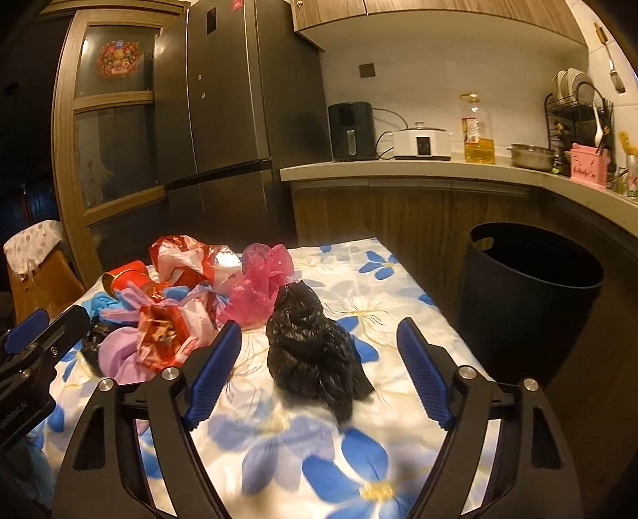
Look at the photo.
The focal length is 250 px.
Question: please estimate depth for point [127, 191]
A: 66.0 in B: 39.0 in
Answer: B

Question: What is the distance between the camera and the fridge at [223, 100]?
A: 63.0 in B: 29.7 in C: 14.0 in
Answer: B

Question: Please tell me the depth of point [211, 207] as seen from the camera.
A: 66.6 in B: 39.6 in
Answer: B

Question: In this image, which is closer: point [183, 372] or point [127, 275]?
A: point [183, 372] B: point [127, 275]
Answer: A

